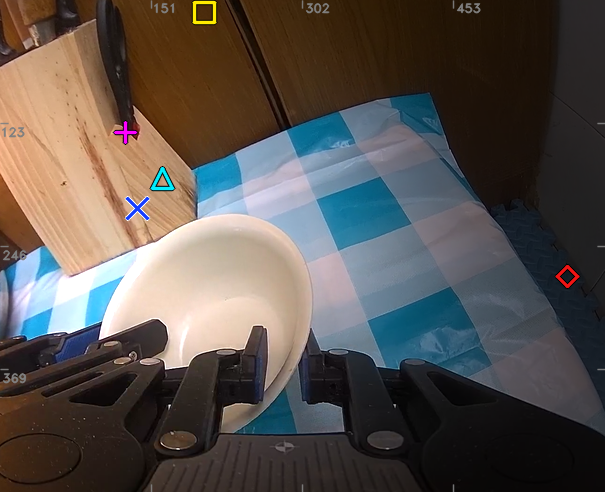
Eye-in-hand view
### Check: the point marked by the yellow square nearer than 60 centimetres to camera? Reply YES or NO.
YES

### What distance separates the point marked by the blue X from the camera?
27.0 centimetres

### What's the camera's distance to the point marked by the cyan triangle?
26.8 centimetres

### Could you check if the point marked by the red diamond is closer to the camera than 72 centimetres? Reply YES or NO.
YES

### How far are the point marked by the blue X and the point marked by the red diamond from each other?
59.6 centimetres

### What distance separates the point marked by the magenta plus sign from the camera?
23.7 centimetres

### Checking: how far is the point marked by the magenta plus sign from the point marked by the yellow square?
12.1 centimetres

